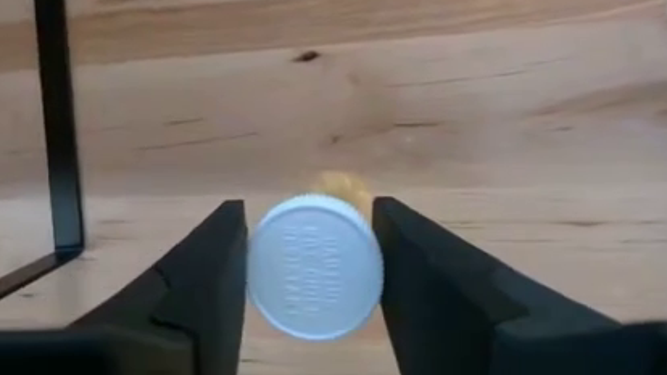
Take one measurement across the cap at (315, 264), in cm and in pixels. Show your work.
Real span ≈ 2.6 cm
Opposite edges: (315, 195), (315, 340)
Span in pixels = 340 - 195 = 145 px
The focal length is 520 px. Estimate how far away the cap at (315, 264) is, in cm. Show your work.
Depth = focal length × real span / span in pixels = 520 × 2.6 / 145 = 9.3 cm
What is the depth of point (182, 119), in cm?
17.0
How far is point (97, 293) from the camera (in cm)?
17.8
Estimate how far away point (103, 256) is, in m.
0.18
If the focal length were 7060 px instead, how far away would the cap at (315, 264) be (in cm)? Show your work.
Depth = focal length × real span / span in pixels = 7060 × 2.6 / 145 = 126.6 cm
